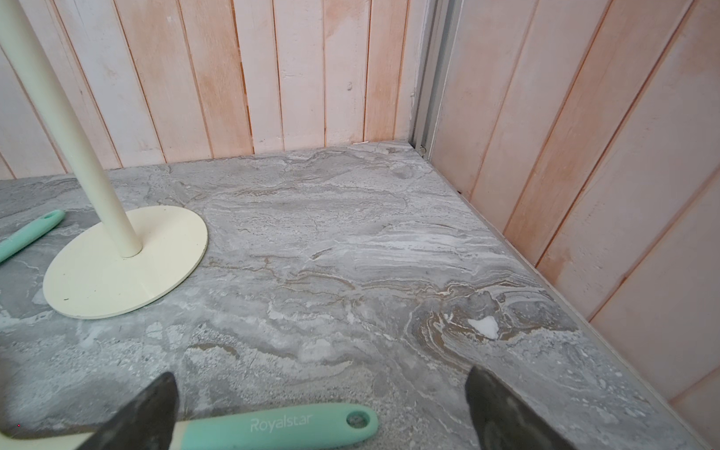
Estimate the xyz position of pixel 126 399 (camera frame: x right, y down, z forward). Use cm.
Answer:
(-15.1, 10.5, 17.6)

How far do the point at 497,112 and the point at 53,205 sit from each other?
55.4cm

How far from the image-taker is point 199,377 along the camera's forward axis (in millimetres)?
191

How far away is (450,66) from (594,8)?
7.58 inches

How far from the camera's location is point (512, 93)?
356 millimetres

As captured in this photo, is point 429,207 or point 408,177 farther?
point 408,177

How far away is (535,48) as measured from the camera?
1.060ft

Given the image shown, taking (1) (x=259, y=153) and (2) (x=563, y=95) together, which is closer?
(2) (x=563, y=95)

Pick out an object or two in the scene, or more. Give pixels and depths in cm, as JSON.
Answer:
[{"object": "cream skimmer", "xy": [276, 427], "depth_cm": 16.6}]

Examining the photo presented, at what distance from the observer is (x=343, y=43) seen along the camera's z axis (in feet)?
1.35

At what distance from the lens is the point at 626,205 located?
0.876ft

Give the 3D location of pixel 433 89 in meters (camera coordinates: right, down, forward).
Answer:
(0.106, -0.190, 0.456)

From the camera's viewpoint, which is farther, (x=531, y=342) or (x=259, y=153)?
(x=259, y=153)

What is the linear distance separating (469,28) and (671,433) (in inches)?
16.14

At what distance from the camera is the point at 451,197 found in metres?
0.37

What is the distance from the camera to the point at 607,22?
10.29 inches

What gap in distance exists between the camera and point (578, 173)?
30.0cm

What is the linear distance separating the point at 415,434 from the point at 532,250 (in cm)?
25.2
